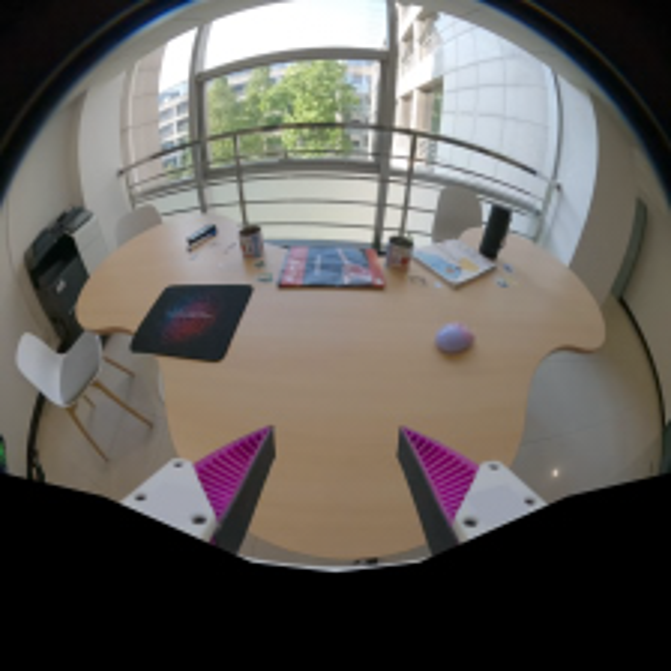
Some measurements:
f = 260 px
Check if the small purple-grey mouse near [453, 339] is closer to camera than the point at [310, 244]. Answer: yes
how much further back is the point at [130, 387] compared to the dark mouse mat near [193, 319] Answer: 68.0 centimeters
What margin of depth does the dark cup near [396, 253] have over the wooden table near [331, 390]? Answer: 22.2 centimeters
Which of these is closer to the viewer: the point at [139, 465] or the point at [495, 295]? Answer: the point at [495, 295]
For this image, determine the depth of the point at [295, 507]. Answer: 31.5 centimeters
